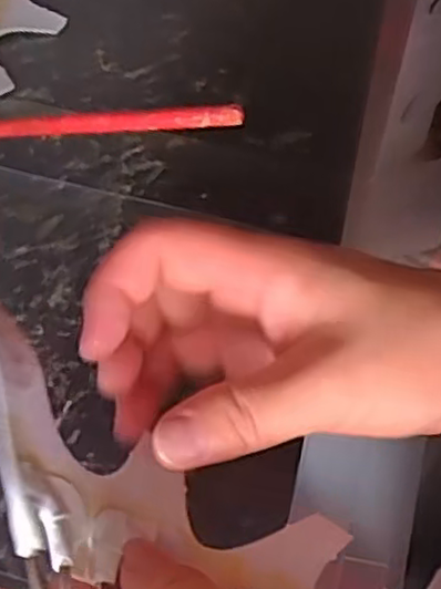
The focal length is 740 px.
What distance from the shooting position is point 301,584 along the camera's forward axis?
210 millimetres

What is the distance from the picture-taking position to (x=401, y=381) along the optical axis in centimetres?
20.1

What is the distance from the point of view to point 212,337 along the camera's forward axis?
25.4cm

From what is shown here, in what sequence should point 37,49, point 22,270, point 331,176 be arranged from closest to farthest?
point 22,270
point 331,176
point 37,49

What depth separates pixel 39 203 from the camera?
1.140 ft

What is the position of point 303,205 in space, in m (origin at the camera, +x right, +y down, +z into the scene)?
(0.039, -0.042, 0.355)

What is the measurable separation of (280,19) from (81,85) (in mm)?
119

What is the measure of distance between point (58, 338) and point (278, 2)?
0.792 ft

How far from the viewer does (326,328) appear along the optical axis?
0.666 ft

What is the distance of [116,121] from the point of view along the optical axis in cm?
23.2

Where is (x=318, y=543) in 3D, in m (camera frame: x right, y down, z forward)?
(0.030, 0.075, 0.221)

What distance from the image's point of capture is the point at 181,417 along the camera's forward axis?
0.660ft

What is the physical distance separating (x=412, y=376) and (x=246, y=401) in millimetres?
45

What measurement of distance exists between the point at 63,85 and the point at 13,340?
226mm

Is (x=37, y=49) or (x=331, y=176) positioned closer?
(x=331, y=176)

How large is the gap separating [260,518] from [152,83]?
9.09 inches

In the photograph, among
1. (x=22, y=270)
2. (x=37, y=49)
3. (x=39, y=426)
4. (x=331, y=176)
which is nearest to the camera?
(x=39, y=426)

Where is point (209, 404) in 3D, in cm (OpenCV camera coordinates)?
(-0.3, 3.0, 20.2)

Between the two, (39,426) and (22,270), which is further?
(22,270)

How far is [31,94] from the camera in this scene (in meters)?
0.39

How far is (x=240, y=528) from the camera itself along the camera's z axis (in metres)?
0.27

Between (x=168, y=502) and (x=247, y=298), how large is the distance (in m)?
0.07
